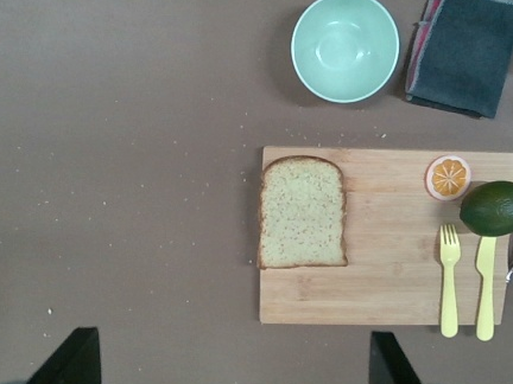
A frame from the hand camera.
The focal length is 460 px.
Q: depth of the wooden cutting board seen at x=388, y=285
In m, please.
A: 0.60 meters
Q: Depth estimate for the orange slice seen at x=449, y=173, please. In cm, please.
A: 57 centimeters
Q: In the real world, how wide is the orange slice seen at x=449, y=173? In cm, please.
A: 6 centimeters
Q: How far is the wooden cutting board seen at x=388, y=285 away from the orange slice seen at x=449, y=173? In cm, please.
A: 16 centimeters
